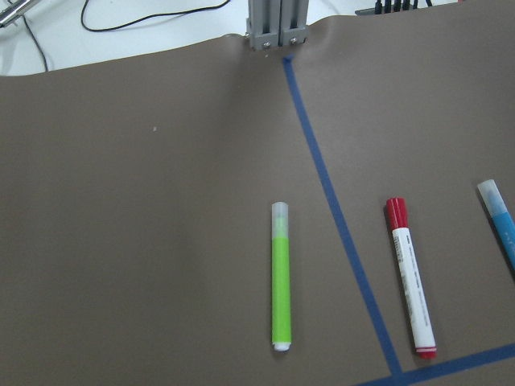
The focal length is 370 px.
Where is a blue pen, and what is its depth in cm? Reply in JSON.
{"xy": [503, 221], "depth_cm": 35.1}
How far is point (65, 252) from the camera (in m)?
0.353
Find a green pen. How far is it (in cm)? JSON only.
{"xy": [282, 314], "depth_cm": 32.1}
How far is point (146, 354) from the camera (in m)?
0.318
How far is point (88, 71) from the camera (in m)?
0.438
